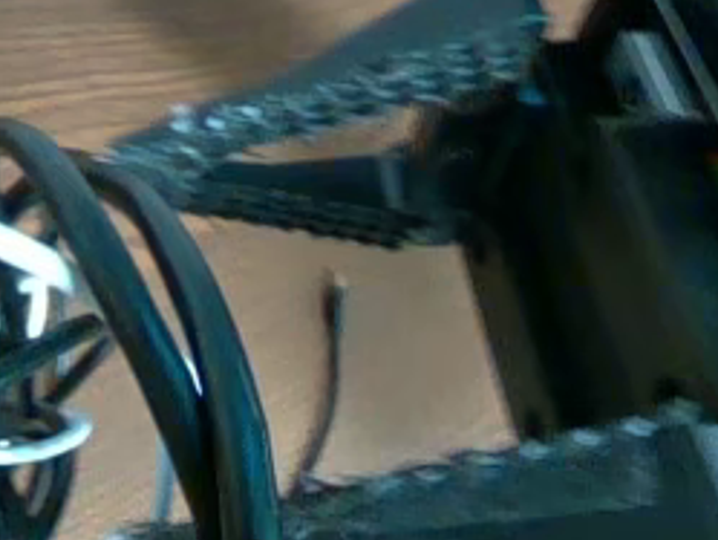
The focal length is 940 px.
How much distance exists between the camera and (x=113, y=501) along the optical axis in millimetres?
380

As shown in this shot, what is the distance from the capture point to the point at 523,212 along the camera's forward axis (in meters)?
0.191

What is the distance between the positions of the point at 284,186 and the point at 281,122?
0.022 metres

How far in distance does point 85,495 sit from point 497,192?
246mm

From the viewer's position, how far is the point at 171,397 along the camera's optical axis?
84 mm

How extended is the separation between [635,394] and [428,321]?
0.419 m

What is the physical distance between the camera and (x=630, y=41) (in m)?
0.171

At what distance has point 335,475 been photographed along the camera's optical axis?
0.486m

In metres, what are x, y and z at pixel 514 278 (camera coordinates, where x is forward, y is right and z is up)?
(0.188, 0.030, -0.002)

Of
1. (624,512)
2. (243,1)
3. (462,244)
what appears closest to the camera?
(624,512)

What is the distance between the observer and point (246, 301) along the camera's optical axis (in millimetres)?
461

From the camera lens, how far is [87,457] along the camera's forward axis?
0.373m

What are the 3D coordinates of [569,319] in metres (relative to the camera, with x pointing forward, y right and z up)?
(0.178, 0.038, -0.009)

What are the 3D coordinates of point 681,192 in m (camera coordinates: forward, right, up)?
(0.148, 0.048, 0.012)

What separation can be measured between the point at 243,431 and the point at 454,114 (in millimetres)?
108

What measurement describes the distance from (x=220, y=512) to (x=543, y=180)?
11.7 cm

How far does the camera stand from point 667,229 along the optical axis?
144 mm

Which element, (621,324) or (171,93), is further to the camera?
(171,93)

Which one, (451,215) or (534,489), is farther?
(451,215)

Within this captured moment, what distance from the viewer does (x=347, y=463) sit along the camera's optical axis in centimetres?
49.6

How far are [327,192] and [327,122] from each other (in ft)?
0.085

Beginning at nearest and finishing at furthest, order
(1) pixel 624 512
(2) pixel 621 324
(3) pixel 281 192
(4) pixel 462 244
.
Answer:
(1) pixel 624 512 → (2) pixel 621 324 → (3) pixel 281 192 → (4) pixel 462 244
